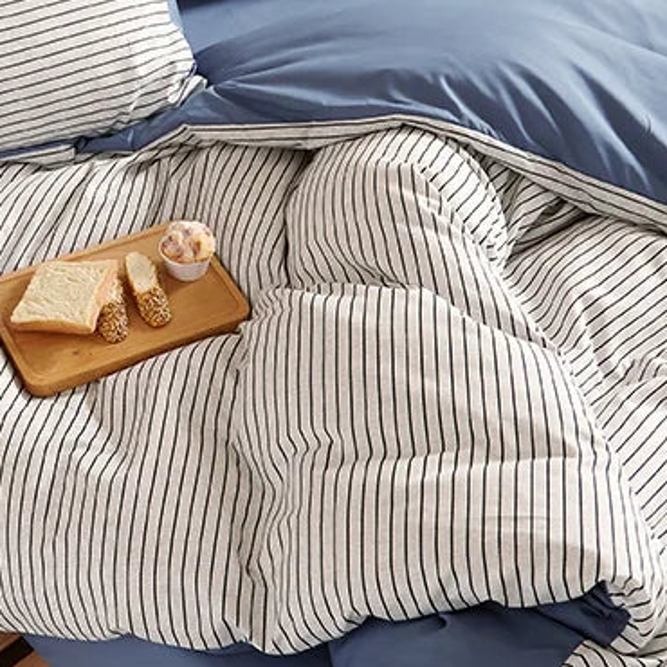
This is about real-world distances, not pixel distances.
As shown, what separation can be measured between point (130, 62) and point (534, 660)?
3.24 feet

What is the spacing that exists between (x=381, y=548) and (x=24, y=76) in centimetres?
85

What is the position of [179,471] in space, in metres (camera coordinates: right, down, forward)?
(-0.16, 0.14, 1.57)

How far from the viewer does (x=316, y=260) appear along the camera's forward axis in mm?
1713

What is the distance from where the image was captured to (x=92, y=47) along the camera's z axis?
6.37ft

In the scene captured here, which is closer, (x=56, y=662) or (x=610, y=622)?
(x=610, y=622)

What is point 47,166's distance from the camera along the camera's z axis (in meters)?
1.97

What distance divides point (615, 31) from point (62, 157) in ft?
2.50

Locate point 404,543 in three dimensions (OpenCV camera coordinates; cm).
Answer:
(7, 20, 140)

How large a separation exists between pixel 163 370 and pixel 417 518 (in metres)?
0.41

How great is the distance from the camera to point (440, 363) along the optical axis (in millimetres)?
1508

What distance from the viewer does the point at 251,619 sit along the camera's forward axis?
1498mm

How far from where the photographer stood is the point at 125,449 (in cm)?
161

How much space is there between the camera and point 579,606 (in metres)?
1.41

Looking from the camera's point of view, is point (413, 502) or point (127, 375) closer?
point (413, 502)

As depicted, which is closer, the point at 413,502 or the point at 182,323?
the point at 413,502

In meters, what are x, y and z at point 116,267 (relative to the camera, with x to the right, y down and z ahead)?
(-0.26, -0.08, 1.77)

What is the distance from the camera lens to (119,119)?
78.2 inches

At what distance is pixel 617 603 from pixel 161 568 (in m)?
0.45

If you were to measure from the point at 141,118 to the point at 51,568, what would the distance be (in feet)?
2.28

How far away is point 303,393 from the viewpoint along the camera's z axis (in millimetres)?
1530
